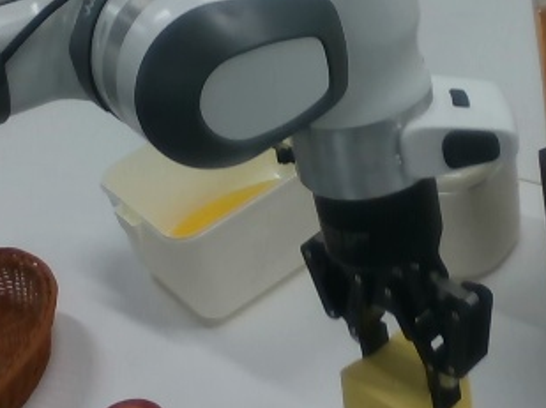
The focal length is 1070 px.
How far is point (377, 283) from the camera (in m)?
0.673
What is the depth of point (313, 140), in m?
0.594
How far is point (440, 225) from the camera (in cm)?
64.8
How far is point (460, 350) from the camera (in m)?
0.642
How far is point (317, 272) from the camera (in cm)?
71.7
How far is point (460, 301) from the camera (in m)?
0.632
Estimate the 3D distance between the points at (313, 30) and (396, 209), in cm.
13.9
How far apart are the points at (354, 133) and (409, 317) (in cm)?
14.2
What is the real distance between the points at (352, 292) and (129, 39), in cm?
25.1
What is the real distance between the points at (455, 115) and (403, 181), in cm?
4.6
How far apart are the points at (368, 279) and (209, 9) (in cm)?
24.0
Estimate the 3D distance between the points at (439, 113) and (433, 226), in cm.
7.8
